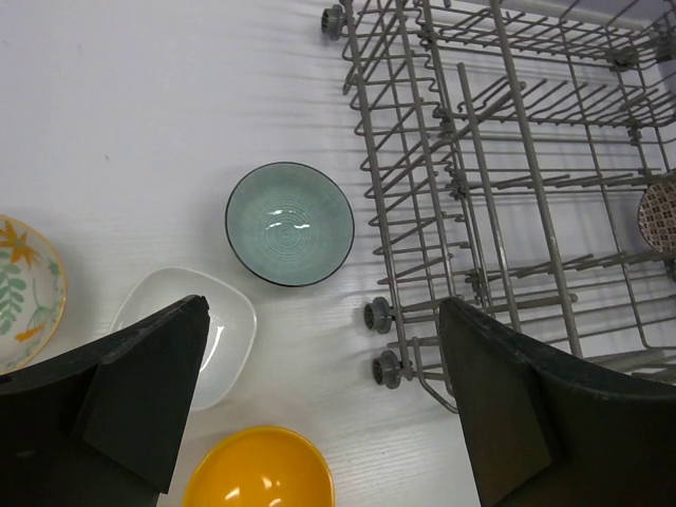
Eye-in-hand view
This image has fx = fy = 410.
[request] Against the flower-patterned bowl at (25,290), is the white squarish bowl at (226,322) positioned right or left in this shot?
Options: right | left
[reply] right
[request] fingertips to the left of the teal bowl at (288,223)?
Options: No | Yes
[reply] No
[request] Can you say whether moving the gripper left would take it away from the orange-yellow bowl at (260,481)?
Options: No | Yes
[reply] No
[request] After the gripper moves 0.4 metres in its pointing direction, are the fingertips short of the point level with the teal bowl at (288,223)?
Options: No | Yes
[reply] No
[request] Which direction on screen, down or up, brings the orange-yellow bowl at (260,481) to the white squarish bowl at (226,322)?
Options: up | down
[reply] up
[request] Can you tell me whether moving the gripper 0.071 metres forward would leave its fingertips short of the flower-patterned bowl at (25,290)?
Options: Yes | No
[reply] Yes
